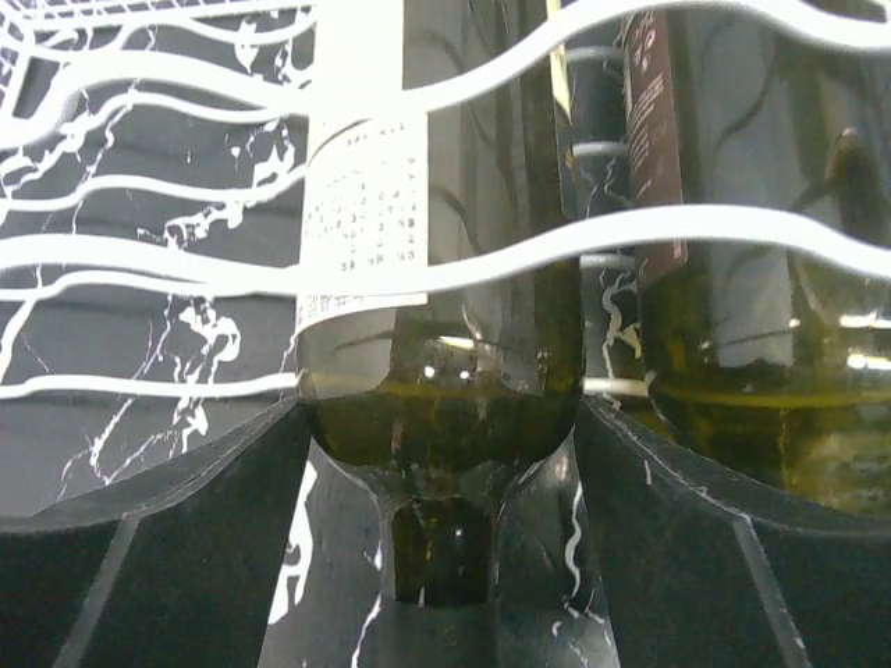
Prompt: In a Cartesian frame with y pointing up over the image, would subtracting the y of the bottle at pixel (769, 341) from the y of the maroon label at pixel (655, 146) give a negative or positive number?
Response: Positive

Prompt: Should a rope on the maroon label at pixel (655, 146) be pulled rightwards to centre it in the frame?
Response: No

